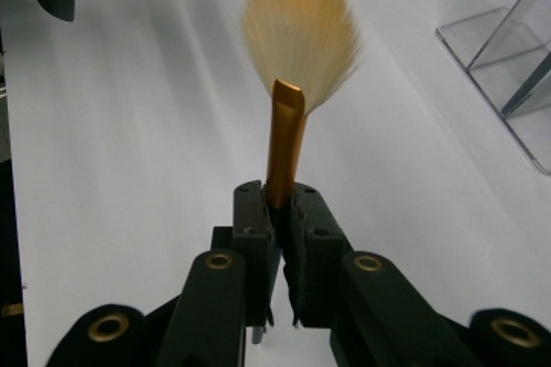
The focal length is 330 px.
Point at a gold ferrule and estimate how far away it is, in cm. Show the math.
Location: (285, 138)
Edge pixels: (282, 210), (291, 84)
Apparent size = √((291 - 282)² + (210 - 84)²) = 126 px
Physical size ≈ 3.5 cm
Distance from the camera = focal length × physical size / apparent size = 330 × 3.5 / 126 = 9.2 cm
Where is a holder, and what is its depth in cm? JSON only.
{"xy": [521, 84], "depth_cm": 19.3}
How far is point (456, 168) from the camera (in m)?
0.200
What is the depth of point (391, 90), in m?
0.226
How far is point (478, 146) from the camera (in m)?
0.204
